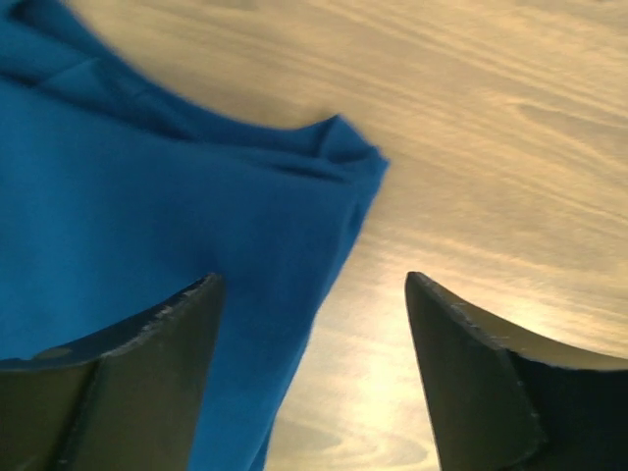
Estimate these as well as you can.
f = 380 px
[request] How far away does pixel (346,124) sit from the point where this was shot?
[reply] Roughly 193 mm from the viewpoint.
[request] How far away does pixel (509,35) sit from the point where this was shot?
[reply] Roughly 203 mm from the viewpoint.
[request] How far away does pixel (517,125) sit from the point where this was shot?
[reply] Roughly 211 mm from the viewpoint.
[request] How far away does pixel (167,179) sit from the point where this was shot?
[reply] Roughly 174 mm from the viewpoint.
